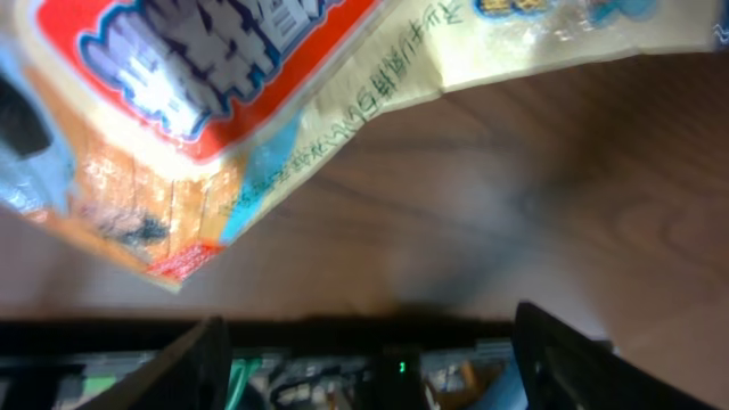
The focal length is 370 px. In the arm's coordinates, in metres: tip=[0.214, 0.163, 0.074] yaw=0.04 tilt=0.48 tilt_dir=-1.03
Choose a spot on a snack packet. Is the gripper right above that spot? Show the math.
Snack packet: at (183, 103)
Going straight down, the gripper lands at: (311, 134)
Gap right in the picture ~ -0.030 m
Gap up in the picture ~ 0.047 m
Picture right, in the arm's axes = (cos(yaw), sin(yaw)) = (cos(0.04), sin(0.04)) = (0.999, 0.040)
Picture up, in the arm's axes = (-sin(yaw), cos(yaw)) = (-0.040, 0.999)
Move = gap right * picture right + gap up * picture up = -0.030 * (0.999, 0.040) + 0.047 * (-0.040, 0.999) = (-0.032, 0.046) m
Target = tip + move = (0.214, 0.163) + (-0.032, 0.046) = (0.182, 0.209) m
Length of the move = sqrt((-0.032)**2 + 0.046**2) = 0.056 m
Lined up (within 0.02 m)? 0.056 >= 0.02, so no
